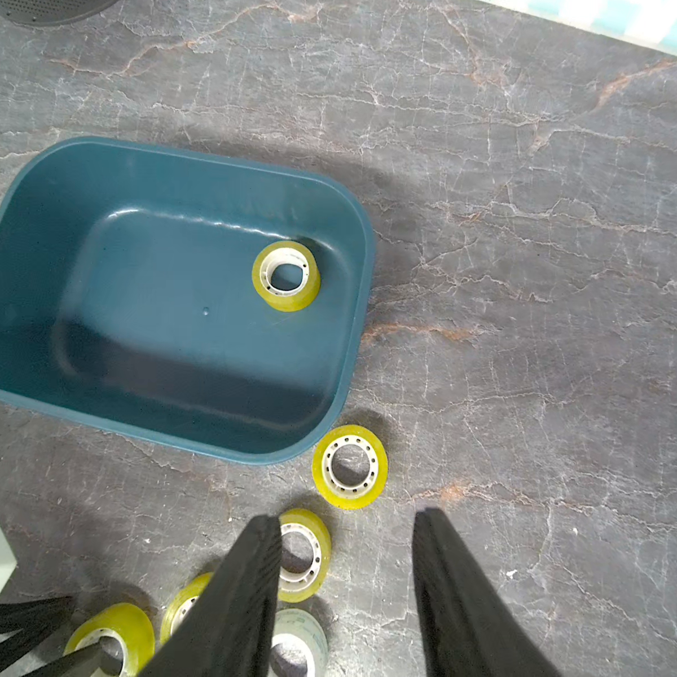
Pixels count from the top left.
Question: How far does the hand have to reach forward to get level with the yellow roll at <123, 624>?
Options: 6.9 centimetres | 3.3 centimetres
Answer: 6.9 centimetres

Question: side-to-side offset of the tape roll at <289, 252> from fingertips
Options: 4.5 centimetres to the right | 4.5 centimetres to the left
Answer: 4.5 centimetres to the left

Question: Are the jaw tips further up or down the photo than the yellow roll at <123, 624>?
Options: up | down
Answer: up

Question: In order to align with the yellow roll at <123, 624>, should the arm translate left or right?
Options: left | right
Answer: left

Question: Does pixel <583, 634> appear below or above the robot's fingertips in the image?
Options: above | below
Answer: below

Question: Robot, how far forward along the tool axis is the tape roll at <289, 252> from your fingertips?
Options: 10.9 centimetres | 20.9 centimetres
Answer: 20.9 centimetres

